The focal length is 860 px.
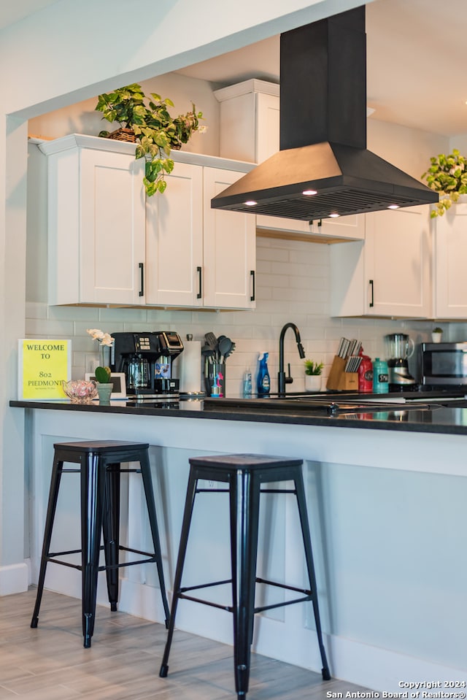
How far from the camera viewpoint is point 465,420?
2.76 metres

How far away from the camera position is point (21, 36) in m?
4.20

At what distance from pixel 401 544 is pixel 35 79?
9.10ft

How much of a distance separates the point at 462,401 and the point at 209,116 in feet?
7.70

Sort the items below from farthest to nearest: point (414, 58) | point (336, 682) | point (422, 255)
point (422, 255) → point (414, 58) → point (336, 682)

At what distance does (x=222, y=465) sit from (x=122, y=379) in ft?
5.85

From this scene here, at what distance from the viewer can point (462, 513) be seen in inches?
104

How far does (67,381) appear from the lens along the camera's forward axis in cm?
437

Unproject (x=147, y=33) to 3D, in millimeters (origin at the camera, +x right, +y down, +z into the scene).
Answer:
(-354, -1293, 3516)

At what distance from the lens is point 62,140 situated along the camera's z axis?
437 cm

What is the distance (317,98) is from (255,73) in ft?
5.11

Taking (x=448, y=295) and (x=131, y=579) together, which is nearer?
(x=131, y=579)

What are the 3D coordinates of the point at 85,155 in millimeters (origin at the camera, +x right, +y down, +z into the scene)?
(-753, -989, 4375)

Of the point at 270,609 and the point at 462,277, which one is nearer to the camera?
the point at 270,609

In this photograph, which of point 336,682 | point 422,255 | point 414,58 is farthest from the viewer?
point 422,255

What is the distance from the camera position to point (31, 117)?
14.1ft

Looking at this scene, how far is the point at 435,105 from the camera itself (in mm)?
5730

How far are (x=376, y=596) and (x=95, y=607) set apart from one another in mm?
1191

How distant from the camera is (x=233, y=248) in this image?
4.94m

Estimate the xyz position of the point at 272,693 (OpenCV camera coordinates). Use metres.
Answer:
(0.13, 1.13, 2.81)

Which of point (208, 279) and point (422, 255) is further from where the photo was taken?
point (422, 255)

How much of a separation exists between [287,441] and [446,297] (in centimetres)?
331

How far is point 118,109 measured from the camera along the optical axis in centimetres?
458
